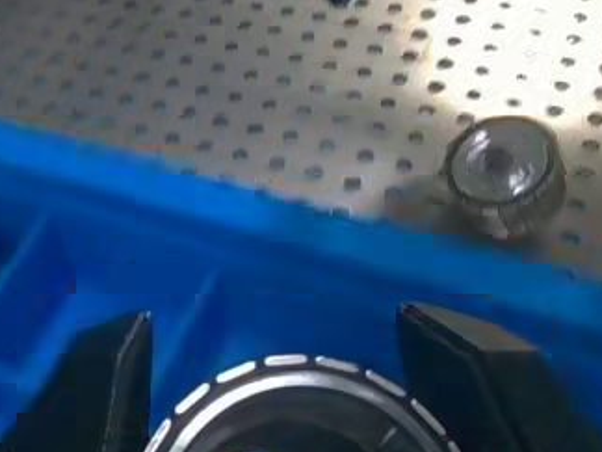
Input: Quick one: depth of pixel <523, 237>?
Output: Somewhere near 25.4 centimeters.
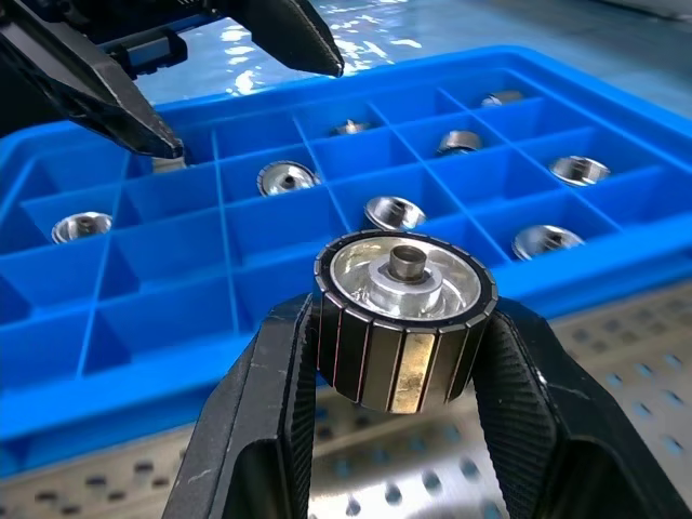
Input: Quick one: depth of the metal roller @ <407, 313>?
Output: Somewhere near 8.0 centimeters.
